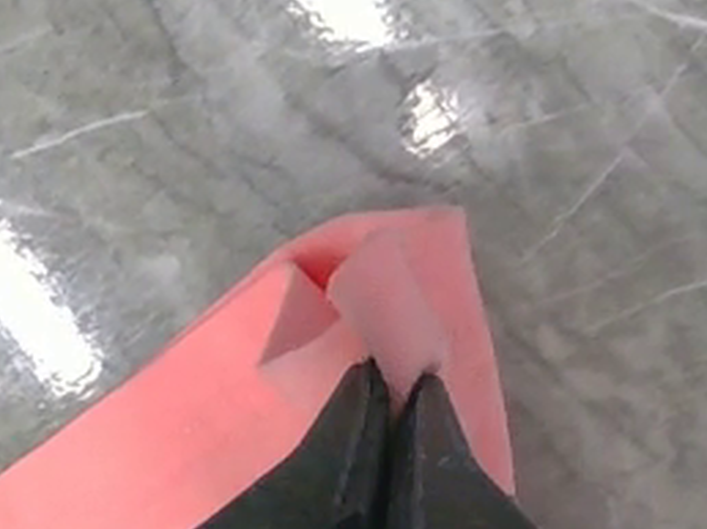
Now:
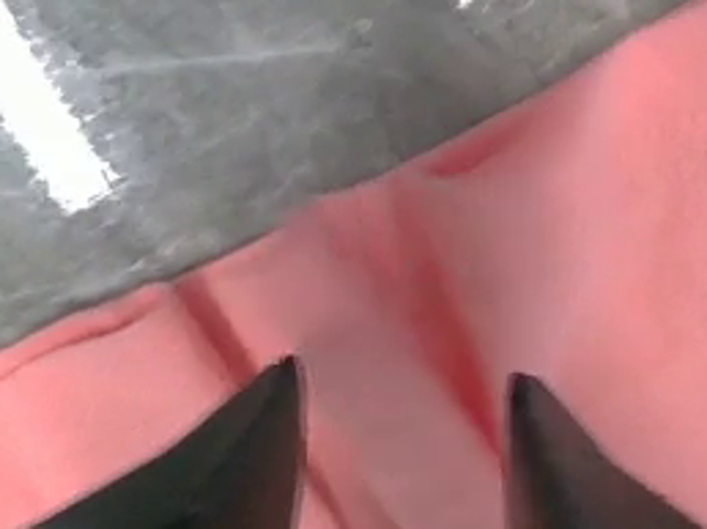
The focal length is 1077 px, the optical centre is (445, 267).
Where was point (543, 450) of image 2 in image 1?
on the gripper
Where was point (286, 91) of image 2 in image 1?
out of view
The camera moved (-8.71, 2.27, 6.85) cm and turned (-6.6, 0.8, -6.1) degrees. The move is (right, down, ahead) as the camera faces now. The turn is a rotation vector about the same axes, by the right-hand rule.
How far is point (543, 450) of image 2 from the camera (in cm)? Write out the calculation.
Same point in image 1: it moves with the camera, so can't triangulate
Depth by eye ≈ 11.1 cm
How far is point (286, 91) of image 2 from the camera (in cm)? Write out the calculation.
Same point in image 1: out of view, so can't triangulate
Depth by eye ≈ 17.5 cm
